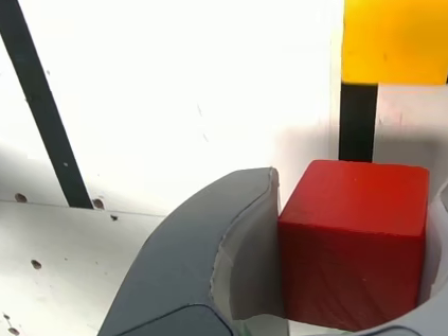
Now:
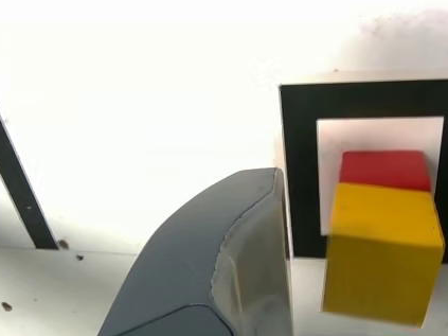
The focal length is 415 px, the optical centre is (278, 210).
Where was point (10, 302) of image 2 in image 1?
[39, 260]
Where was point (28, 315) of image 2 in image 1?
[56, 274]
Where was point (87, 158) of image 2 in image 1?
[130, 114]
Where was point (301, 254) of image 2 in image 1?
hidden
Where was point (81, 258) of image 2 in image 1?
[115, 218]
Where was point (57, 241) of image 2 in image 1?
[92, 200]
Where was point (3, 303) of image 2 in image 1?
[33, 261]
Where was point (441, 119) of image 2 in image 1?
out of view
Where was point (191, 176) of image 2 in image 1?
[238, 138]
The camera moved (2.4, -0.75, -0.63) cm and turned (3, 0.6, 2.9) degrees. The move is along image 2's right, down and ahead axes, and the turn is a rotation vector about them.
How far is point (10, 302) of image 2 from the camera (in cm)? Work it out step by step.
In image 1: (39, 260)
Lens distortion: small
Corrected for the turn = (39, 260) rotated by (-3, -0.6, -2.9) degrees = (35, 295)
Disparity in x = 35 - 10 = 25 px
Pixels from centre = 35 - 278 = -243 px
Depth = (focal length * move right - pixels from centre * move ahead) / disparity = (415 * 2.4 - (-243) * (-0.63)) / 25 = (996 - 153.09) / 25 = 842.91 / 25 = 33.7 cm
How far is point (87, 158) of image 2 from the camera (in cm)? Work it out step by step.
In image 1: (130, 114)
Lens distortion: small
Corrected for the turn = (130, 114) rotated by (-3, -0.6, -2.9) degrees = (123, 144)
Disparity in x = 123 - 87 = 36 px
Pixels from centre = 123 - 278 = -155 px
Depth = (focal length * move right - pixels from centre * move ahead) / disparity = (415 * 2.4 - (-155) * (-0.63)) / 36 = (996 - 97.65) / 36 = 898.35 / 36 = 25.0 cm
